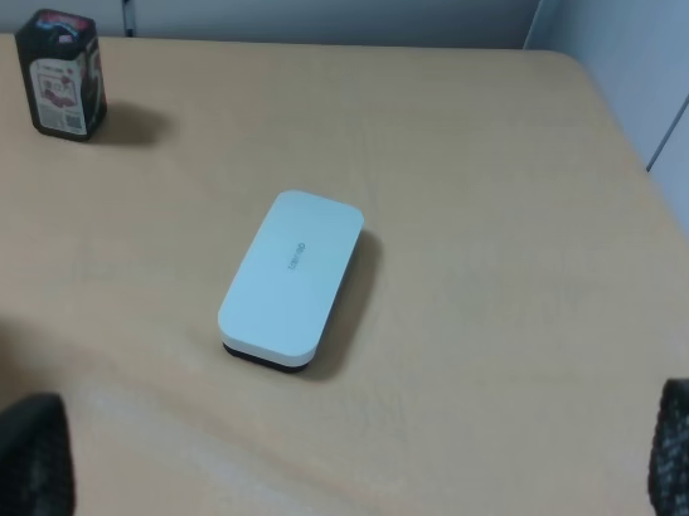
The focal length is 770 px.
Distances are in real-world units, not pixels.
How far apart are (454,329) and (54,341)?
23.7 cm

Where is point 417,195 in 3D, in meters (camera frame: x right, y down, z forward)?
(0.054, -0.046, 0.562)

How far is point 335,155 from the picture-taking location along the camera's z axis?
58.1 cm

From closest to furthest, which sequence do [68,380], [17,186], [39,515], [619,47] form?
[39,515]
[68,380]
[17,186]
[619,47]

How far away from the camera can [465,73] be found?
2.228ft

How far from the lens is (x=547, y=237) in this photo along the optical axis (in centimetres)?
55.1

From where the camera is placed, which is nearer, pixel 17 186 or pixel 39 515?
pixel 39 515

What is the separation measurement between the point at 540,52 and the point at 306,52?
224mm

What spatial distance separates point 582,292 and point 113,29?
448 mm

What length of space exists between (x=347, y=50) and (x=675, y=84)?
27.1 cm

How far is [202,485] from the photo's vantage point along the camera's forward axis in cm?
39.3

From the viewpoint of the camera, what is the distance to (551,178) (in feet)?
1.962

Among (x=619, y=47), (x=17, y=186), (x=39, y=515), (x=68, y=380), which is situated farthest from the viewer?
(x=619, y=47)

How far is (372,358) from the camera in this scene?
46.0 cm

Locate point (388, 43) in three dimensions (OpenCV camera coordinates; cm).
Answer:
(4.3, -21.0, 74.9)

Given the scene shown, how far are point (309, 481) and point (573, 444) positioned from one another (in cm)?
15.4

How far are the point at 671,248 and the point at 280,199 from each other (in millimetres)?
288

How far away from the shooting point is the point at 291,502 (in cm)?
39.4

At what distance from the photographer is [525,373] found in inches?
18.47

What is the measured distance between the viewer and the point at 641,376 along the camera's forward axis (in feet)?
1.574

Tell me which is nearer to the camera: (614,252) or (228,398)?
(228,398)

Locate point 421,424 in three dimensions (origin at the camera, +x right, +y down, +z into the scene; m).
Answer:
(0.043, 0.094, 0.435)

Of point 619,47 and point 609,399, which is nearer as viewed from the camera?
point 609,399
